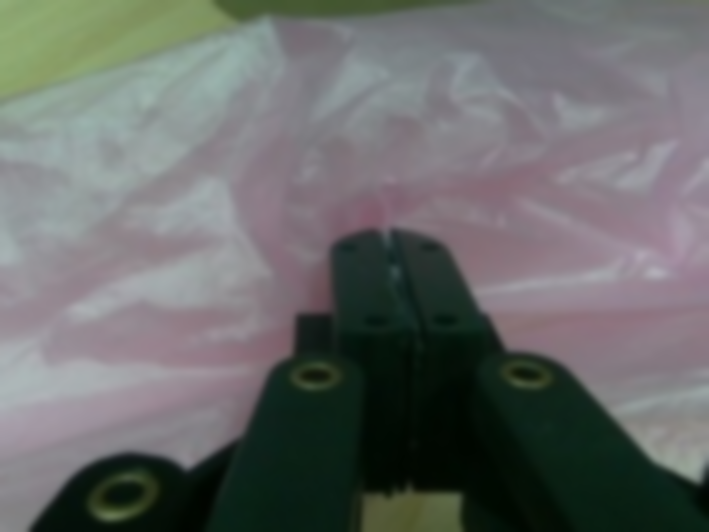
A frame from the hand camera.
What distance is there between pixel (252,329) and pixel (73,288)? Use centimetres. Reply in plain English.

The real-world distance between pixel (252,329) and pixel (73,288) is approximately 3 cm.

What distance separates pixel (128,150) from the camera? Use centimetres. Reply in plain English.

Pixel (128,150) is at a depth of 12 cm.

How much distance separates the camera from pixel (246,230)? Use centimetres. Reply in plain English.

The distance between the lens and pixel (246,230) is 11 cm.

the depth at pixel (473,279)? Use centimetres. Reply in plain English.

The depth of pixel (473,279) is 10 cm.

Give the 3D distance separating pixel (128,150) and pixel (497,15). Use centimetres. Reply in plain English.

The distance from pixel (128,150) to pixel (497,15) is 8 cm.

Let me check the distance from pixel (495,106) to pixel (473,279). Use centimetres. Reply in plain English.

Pixel (495,106) and pixel (473,279) sit about 4 cm from each other.

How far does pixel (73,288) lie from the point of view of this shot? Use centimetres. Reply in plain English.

The picture puts pixel (73,288) at a depth of 10 cm.

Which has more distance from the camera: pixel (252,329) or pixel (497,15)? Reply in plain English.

Of pixel (497,15) and pixel (252,329), the camera is farther from pixel (497,15).

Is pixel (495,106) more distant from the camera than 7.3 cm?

Yes

